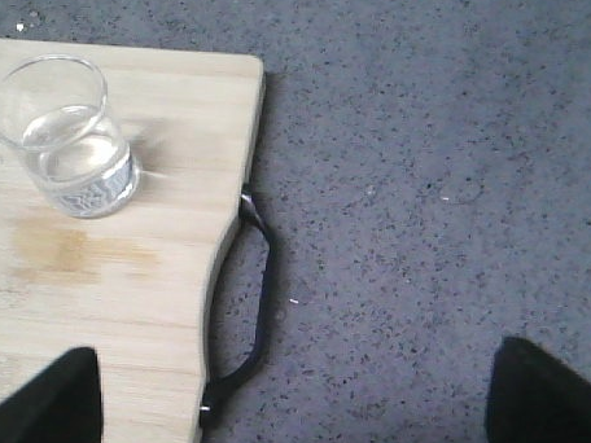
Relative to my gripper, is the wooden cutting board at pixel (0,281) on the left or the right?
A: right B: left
B
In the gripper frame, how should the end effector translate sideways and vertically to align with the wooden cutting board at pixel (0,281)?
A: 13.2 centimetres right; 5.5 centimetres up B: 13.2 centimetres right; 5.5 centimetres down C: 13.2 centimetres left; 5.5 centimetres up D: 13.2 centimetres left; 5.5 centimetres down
D
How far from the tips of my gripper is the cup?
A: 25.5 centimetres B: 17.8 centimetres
B
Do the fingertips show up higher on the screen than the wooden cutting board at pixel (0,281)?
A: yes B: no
B
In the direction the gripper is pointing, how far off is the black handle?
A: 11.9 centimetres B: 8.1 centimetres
A
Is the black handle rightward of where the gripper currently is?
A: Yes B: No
B
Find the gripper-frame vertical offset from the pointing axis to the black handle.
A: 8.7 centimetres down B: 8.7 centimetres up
A
